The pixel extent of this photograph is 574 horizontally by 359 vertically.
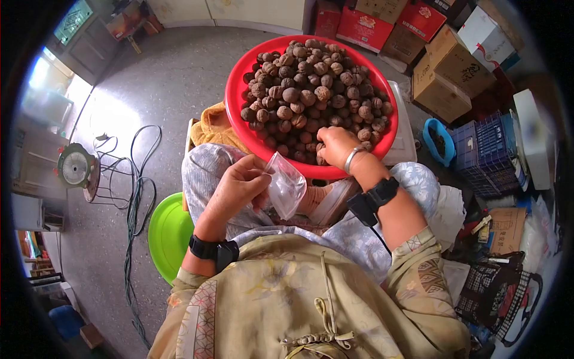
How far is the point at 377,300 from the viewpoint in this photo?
0.221 m

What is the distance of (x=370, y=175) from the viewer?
30.4 cm

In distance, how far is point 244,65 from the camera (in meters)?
0.444

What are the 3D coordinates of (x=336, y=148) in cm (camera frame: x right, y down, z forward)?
(8.7, -6.5, 34.3)

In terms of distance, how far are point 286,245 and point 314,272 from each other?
104 millimetres

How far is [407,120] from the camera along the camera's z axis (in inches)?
24.11

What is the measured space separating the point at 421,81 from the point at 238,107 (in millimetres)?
1228

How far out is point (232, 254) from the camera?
0.906 feet

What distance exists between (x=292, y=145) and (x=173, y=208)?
69.5 centimetres

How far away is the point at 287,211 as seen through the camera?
304 mm

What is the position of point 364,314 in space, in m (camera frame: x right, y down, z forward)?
(0.093, 0.170, 0.178)

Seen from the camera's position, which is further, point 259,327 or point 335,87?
point 335,87

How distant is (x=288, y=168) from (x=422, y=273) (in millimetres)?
303

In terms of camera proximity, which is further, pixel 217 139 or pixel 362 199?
pixel 217 139

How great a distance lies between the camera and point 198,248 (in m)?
0.277

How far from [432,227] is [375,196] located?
1.646 ft

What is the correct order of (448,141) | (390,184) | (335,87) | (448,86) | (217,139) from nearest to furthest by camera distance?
(390,184), (335,87), (217,139), (448,86), (448,141)

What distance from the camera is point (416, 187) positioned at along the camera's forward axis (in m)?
0.320

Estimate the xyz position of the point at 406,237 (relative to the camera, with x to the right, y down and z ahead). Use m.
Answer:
(0.211, 0.101, 0.280)

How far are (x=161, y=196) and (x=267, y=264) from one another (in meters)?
0.983

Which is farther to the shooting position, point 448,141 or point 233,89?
point 448,141

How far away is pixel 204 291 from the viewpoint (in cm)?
19.7

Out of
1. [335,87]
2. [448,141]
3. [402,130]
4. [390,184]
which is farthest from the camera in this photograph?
[448,141]
